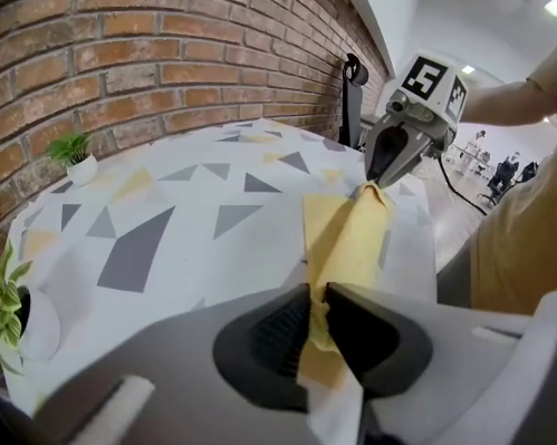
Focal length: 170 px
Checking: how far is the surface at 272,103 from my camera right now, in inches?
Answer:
22.1 in
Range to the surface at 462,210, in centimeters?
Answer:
165.1 cm
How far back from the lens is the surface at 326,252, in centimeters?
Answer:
18.2 cm
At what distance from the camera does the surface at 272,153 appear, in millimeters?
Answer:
356 mm
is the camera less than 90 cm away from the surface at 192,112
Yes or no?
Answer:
yes
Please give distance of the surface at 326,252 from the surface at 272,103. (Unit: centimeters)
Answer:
63.2 cm
